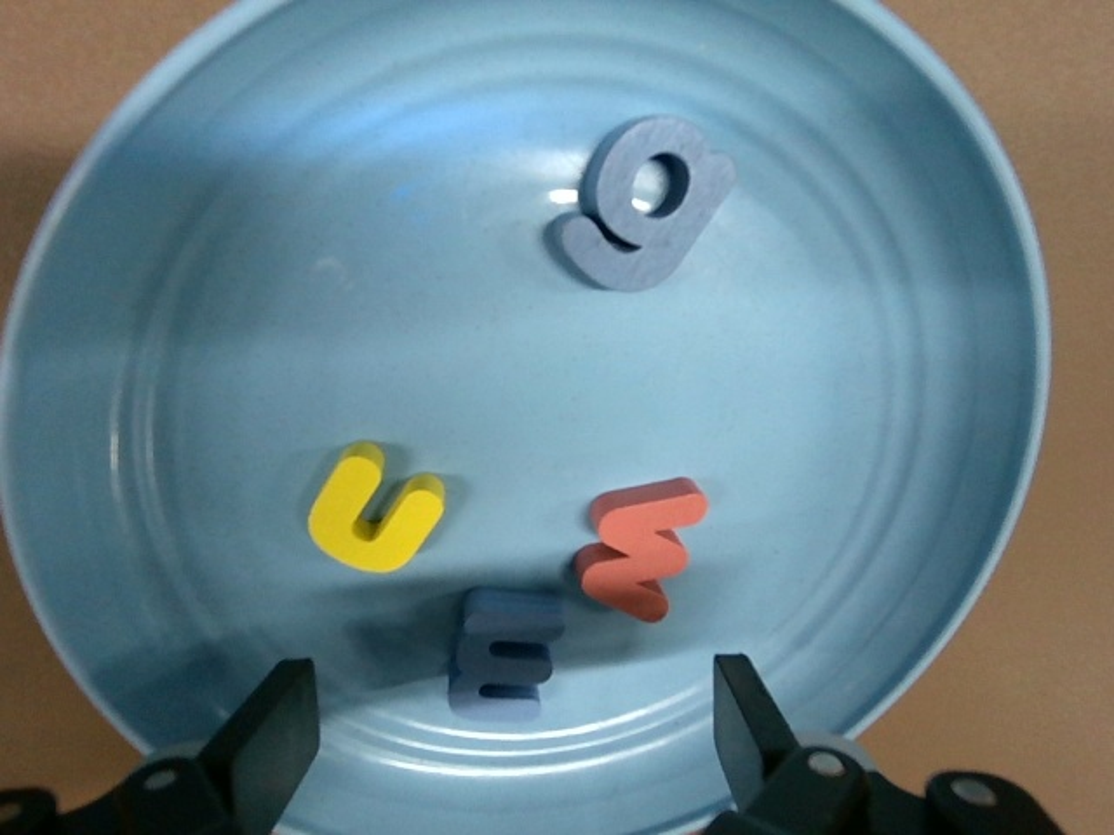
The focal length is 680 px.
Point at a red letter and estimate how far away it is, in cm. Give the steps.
Location: (641, 548)
Endpoints: (611, 608), (658, 482)
Apparent size = sqrt((658 - 611)^2 + (608 - 482)^2) = 134 px
True size ≈ 3.2 cm
Depth = focal length * true size / apparent size = 680 * 3.2 / 134 = 16.2 cm
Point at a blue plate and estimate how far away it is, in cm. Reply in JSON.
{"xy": [209, 227], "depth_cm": 11.2}
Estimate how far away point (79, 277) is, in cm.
10.1
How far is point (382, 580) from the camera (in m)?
0.151
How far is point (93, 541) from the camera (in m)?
0.121
